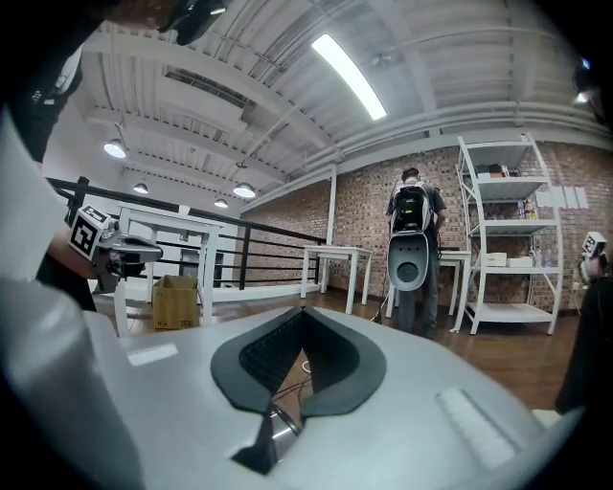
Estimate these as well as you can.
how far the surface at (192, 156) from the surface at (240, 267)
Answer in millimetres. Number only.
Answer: 3772
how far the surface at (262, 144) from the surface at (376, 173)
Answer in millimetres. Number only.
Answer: 2272
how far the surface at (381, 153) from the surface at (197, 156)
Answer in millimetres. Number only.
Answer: 4461
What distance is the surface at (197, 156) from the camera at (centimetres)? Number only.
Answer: 306.1
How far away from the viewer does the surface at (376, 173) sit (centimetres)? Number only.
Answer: 218.3
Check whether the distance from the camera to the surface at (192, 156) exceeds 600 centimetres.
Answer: No.
